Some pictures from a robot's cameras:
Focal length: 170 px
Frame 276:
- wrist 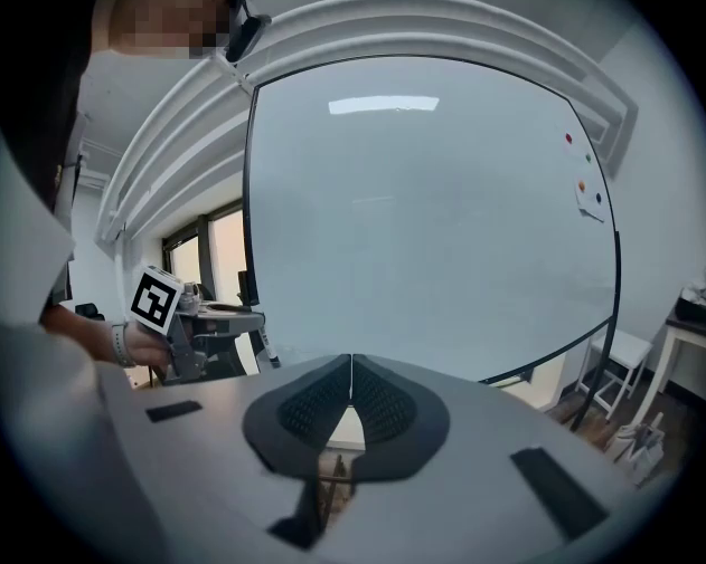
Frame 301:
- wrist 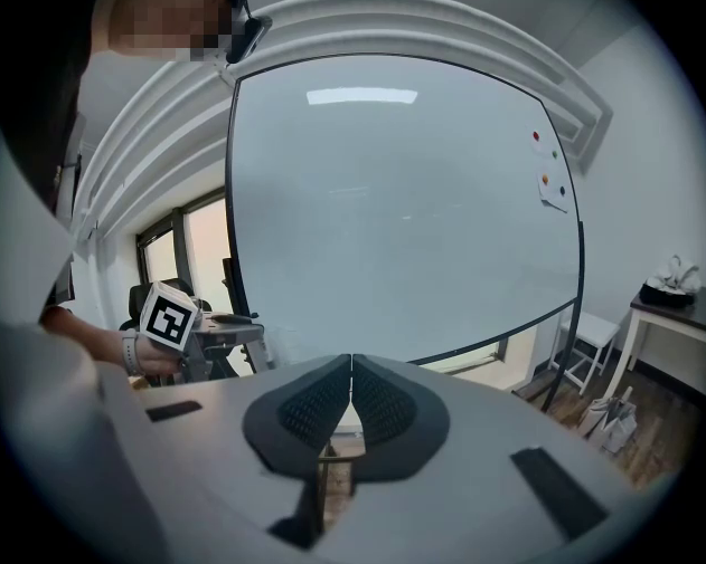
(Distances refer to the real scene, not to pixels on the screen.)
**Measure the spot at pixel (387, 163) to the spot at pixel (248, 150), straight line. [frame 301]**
I'd say 335 mm.

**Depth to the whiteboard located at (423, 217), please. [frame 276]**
Its depth is about 286 mm.

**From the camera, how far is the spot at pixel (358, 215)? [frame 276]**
The depth is 300 mm.

